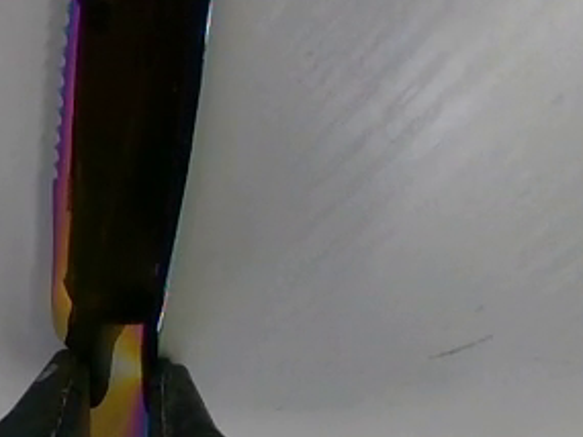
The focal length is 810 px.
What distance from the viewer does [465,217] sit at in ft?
0.435

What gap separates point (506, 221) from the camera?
133 mm

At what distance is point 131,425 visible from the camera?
5.70 inches

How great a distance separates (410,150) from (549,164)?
0.021 metres

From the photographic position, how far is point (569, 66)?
0.390 feet

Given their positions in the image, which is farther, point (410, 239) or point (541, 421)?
point (541, 421)

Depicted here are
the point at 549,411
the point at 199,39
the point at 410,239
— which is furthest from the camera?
the point at 549,411

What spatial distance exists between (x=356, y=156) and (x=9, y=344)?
71 mm

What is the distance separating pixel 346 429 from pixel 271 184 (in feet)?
0.200

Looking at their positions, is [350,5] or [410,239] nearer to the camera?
[350,5]

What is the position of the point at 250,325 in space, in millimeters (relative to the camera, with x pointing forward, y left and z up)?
(143, 7, -19)

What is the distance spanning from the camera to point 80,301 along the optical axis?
0.431 feet

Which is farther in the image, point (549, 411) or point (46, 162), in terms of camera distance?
point (549, 411)

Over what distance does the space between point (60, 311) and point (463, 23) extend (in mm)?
78

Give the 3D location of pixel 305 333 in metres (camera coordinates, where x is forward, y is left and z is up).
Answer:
(0.145, -0.002, -0.021)

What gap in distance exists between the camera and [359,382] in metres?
0.153

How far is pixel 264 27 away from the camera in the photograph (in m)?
0.111

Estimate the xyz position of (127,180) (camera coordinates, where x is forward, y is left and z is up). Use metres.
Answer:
(0.119, 0.024, 0.006)

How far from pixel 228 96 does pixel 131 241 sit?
0.090ft

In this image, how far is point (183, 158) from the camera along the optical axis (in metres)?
0.119

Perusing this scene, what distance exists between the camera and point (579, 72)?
0.120 m

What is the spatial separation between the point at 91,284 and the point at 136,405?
0.028 metres

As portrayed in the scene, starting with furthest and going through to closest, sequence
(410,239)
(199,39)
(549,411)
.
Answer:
1. (549,411)
2. (410,239)
3. (199,39)
